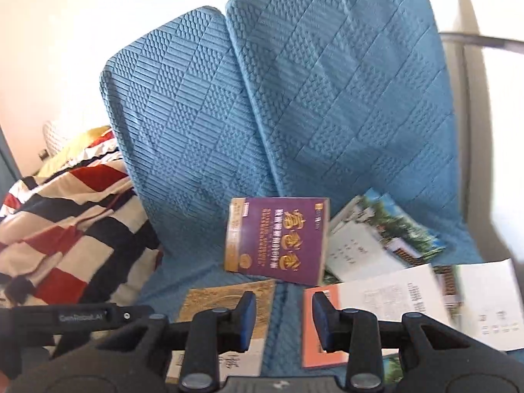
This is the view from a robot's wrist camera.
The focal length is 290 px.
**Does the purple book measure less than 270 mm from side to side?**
yep

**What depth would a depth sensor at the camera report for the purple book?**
517 mm

